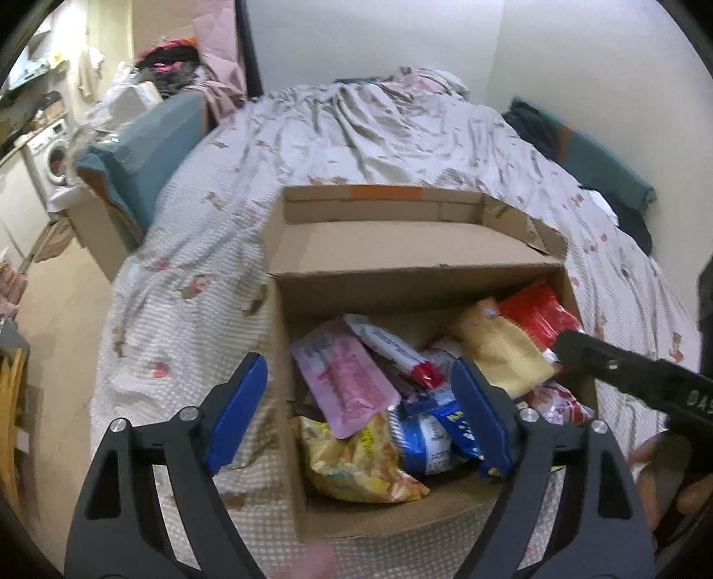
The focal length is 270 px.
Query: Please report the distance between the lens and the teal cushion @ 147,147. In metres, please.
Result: roughly 0.295 m
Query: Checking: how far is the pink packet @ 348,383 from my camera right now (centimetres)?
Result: roughly 21.1 cm
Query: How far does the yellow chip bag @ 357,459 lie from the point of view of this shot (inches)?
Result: roughly 6.1 in
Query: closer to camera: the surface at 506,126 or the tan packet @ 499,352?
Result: the tan packet @ 499,352
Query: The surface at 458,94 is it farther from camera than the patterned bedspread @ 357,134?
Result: yes
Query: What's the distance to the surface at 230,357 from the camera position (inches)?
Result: roughly 10.2 in
